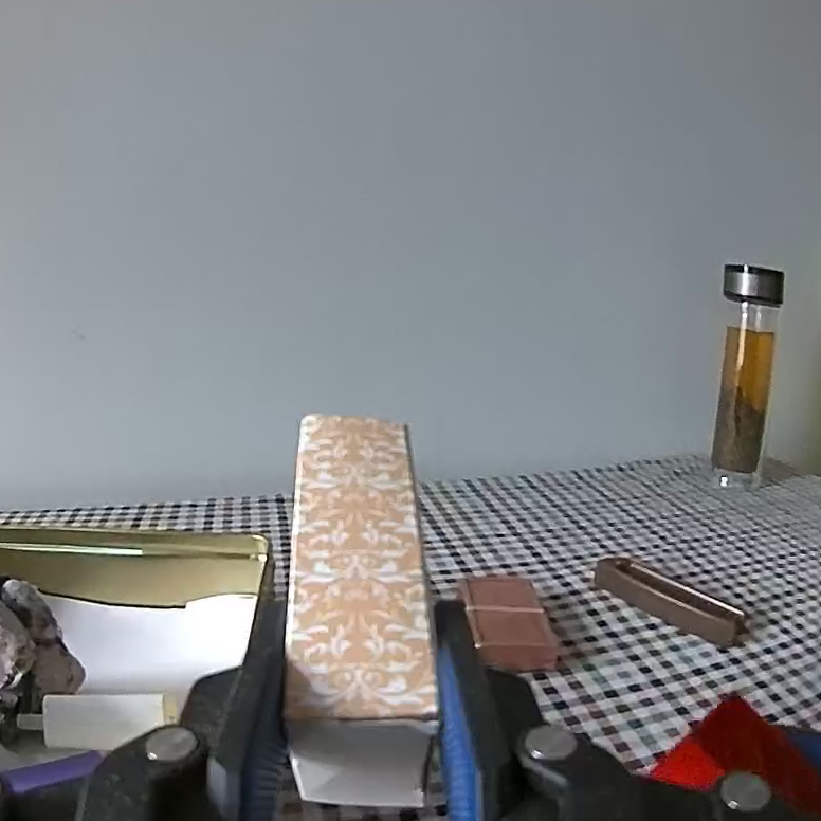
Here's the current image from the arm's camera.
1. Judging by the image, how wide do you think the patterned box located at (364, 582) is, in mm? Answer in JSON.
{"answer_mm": 24}
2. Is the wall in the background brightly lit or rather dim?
Rather dim
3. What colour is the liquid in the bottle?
Amber orange
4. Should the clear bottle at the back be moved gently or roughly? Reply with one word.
Gently
